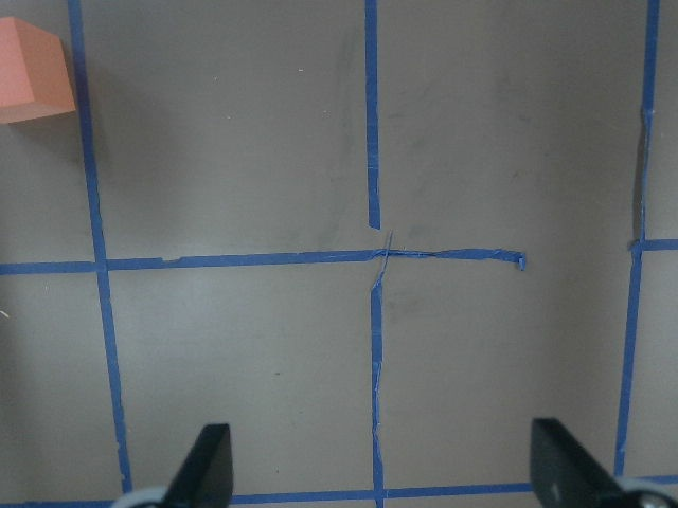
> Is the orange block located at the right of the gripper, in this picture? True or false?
false
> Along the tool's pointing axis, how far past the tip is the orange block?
~21.2 centimetres
